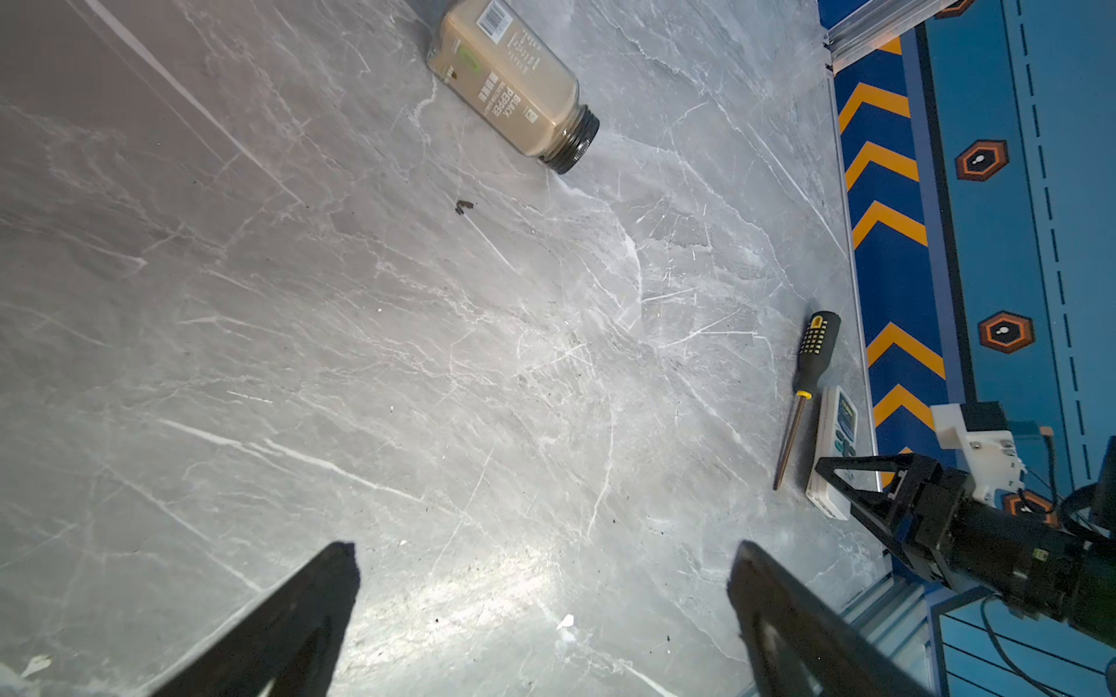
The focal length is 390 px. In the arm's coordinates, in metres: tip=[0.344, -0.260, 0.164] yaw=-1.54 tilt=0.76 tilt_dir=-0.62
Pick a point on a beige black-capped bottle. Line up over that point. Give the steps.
Beige black-capped bottle: pixel (490, 56)
Where the gripper would land: (408, 467)
Offset right in the image ≈ 0.028 m
Offset up in the image ≈ 0.215 m
Image right, in the arm's axes = (cos(yaw), sin(yaw)) = (cos(-1.54), sin(-1.54)) = (0.031, -1.000)
Image up, in the arm's axes = (-sin(yaw), cos(yaw)) = (1.000, 0.031)
Move = offset right × image right + offset up × image up = 0.028 × (0.031, -1.000) + 0.215 × (1.000, 0.031) = (0.216, -0.021) m
Target = tip + move = (0.344, -0.260) + (0.216, -0.021) = (0.560, -0.281) m
Distance to move = √(0.216² + (-0.021)²) = 0.217 m
Lined up before the move (within 0.02 m)? 0.217 ≥ 0.02, so no
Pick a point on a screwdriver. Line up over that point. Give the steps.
Screwdriver: pixel (819, 340)
Where the gripper would land: (408, 467)
Offset right in the image ≈ 0.412 m
Offset up in the image ≈ 0.087 m
Image right, in the arm's axes = (cos(yaw), sin(yaw)) = (cos(-1.54), sin(-1.54)) = (0.031, -1.000)
Image up, in the arm's axes = (-sin(yaw), cos(yaw)) = (1.000, 0.031)
Move = offset right × image right + offset up × image up = 0.412 × (0.031, -1.000) + 0.087 × (1.000, 0.031) = (0.100, -0.409) m
Target = tip + move = (0.344, -0.260) + (0.100, -0.409) = (0.444, -0.669) m
Distance to move = √(0.100² + (-0.409)²) = 0.421 m
Lined up before the move (within 0.02 m)? 0.421 ≥ 0.02, so no
